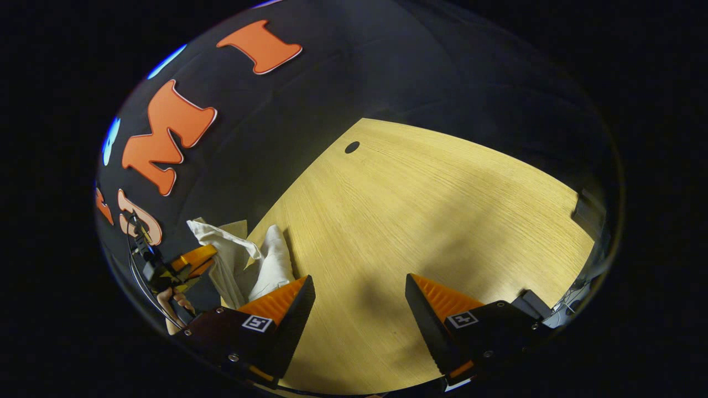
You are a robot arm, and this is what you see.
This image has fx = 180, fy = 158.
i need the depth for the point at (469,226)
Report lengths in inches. 8.1 inches
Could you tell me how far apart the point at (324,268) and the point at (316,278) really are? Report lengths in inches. 1.3 inches
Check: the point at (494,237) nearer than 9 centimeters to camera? nope
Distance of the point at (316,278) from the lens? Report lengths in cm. 32.0 centimeters
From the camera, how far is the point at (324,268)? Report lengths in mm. 323 millimeters
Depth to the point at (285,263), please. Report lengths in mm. 345 millimeters
